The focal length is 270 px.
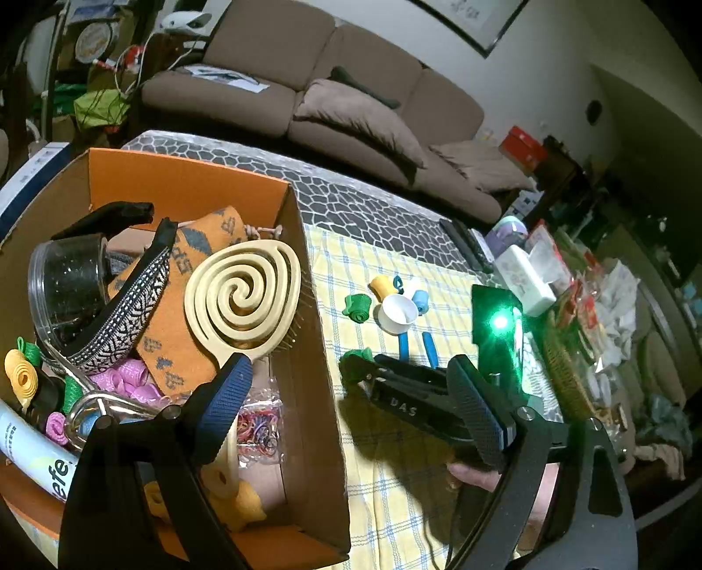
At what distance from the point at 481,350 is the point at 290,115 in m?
0.94

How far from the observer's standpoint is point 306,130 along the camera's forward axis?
815mm

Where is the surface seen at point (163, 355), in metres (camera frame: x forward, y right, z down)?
(0.152, -0.129, 0.051)

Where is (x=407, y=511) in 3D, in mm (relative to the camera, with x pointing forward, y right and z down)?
(173, 52, 204)

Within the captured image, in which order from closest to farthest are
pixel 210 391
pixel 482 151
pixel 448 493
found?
pixel 210 391, pixel 448 493, pixel 482 151

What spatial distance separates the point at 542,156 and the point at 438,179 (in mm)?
1447

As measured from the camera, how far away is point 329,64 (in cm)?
105.6

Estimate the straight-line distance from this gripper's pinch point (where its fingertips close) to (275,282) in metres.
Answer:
0.06

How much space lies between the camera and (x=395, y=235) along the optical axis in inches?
18.86

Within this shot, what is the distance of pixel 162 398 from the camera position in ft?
0.45

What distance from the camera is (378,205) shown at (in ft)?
1.74

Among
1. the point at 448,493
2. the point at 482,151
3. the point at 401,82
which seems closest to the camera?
the point at 448,493

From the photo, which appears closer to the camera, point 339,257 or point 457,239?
point 339,257

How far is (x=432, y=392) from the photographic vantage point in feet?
0.52

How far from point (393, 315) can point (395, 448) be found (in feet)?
0.48

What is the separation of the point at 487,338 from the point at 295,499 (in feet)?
0.54

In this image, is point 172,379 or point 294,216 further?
point 294,216

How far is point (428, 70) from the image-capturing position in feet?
4.01

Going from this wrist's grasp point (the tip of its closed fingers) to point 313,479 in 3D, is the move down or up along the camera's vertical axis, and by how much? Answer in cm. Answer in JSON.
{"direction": "down", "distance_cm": 7.7}

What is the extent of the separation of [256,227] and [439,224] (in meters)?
0.51

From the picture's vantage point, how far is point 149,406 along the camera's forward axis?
0.12 m

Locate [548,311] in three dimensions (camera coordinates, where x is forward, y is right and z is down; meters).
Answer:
(0.523, 0.482, 0.069)

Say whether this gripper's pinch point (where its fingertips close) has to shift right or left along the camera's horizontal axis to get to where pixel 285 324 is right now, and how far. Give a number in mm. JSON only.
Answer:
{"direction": "left", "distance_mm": 35}

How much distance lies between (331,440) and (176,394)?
0.11 metres

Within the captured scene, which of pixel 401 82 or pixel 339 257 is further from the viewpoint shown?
pixel 401 82

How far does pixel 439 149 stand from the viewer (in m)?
1.44

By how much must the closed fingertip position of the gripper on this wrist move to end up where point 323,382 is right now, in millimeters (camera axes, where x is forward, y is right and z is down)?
(8, -14, 19)
